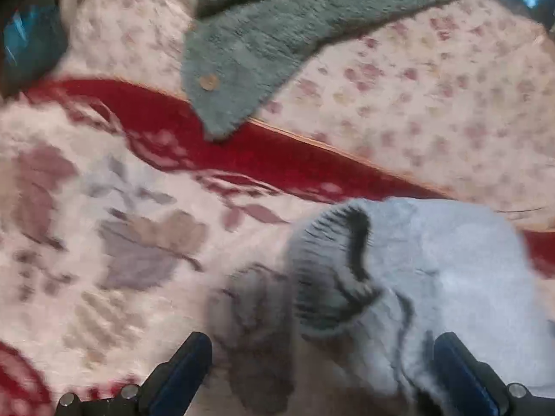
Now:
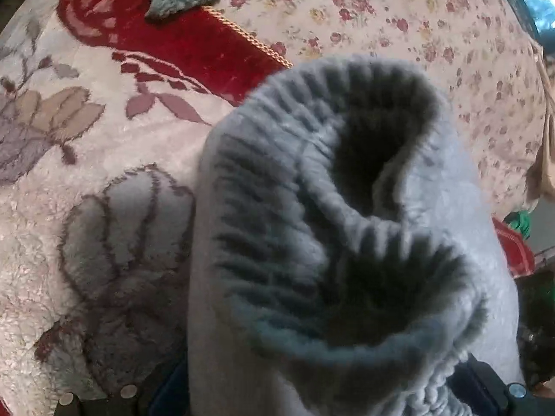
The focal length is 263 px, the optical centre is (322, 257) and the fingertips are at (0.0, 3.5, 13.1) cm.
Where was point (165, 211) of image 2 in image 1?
[272, 292]
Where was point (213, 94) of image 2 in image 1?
[284, 193]
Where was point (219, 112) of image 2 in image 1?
[292, 208]
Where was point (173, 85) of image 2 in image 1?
[251, 194]
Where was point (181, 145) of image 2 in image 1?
[272, 246]
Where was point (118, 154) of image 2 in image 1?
[230, 259]
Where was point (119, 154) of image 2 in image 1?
[230, 259]
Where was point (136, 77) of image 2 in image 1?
[219, 194]
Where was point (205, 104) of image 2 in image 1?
[280, 204]
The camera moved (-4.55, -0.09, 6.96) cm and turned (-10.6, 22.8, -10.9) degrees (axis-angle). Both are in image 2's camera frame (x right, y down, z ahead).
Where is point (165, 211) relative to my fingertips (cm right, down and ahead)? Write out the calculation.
Match in image 1: (272, 292)
Lens distortion: too large to triangulate
Estimated depth ≈ 11.9 cm
Right of the camera ≈ -8.3 cm
Down from the camera ≈ -2.4 cm
Offset = (right, down, depth) - fingertips = (-8.3, -2.4, 11.9) - (0.0, 3.5, 13.1) = (-8.3, -5.9, -1.2) cm
If I closed now, would that point be between the fingertips? no
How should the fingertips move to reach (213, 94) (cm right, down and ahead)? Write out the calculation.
Match in image 1: (284, 193)
Lens distortion: too large to triangulate
Estimated depth ≈ 22.3 cm
Right of the camera ≈ -11.6 cm
Down from the camera ≈ -17.3 cm
Offset = (right, down, depth) - fingertips = (-11.6, -17.3, 22.3) - (0.0, 3.5, 13.1) = (-11.6, -20.8, 9.2) cm
If I closed now, would that point be between the fingertips? no
